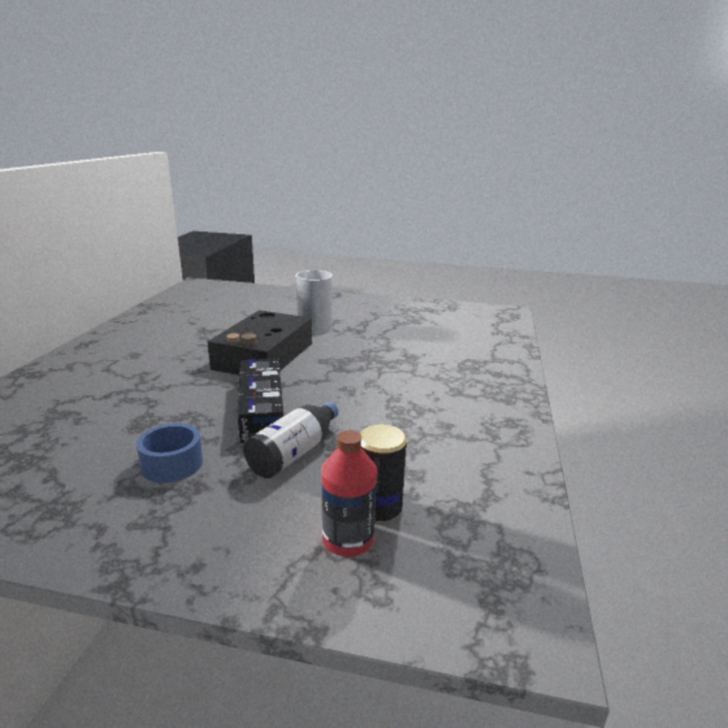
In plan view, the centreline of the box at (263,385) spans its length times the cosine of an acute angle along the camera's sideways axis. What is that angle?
80 deg
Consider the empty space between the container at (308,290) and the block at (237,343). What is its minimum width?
4.7 cm
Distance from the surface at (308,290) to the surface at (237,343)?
26.3 cm
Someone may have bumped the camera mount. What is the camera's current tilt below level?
25 deg
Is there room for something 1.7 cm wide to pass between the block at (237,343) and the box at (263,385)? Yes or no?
no
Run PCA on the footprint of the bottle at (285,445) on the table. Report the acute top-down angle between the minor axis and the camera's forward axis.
56 deg
